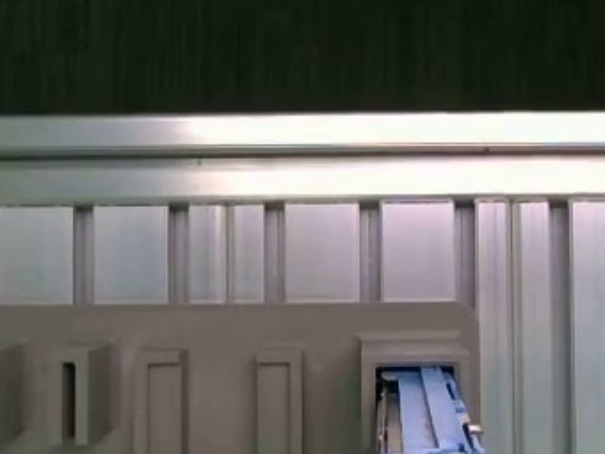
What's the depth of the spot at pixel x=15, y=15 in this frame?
45.6 in.

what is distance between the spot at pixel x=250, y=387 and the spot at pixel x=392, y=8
36.6 in.

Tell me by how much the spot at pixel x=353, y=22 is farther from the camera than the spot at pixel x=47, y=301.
31.6 in.

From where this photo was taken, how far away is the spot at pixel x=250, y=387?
11.3 in.

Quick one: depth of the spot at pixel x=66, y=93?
45.1 in.

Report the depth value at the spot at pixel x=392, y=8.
43.4 in.

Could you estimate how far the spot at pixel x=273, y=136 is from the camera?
11.6 in.

